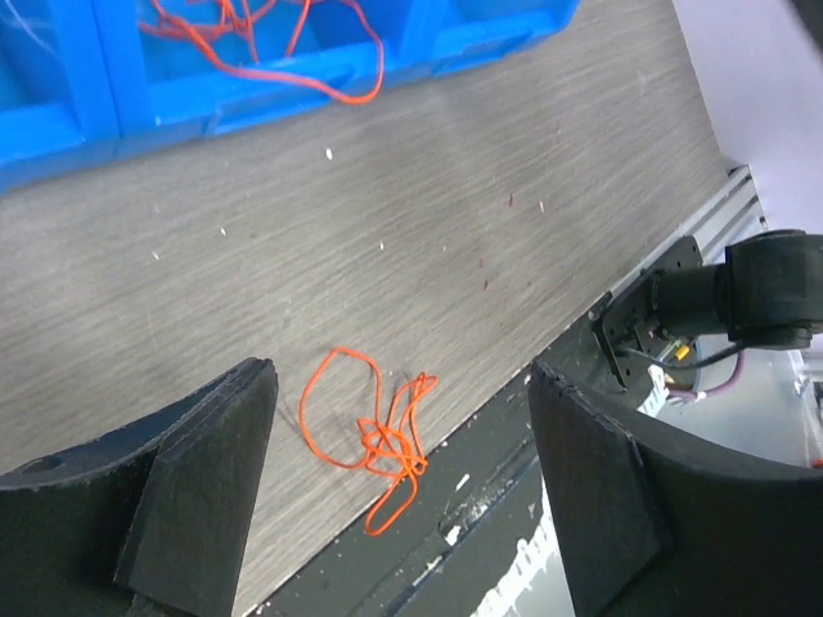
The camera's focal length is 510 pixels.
lateral correction for the blue bin at (x=58, y=118): left
the blue bin at (x=58, y=118) depth (from camera): 16.9 cm
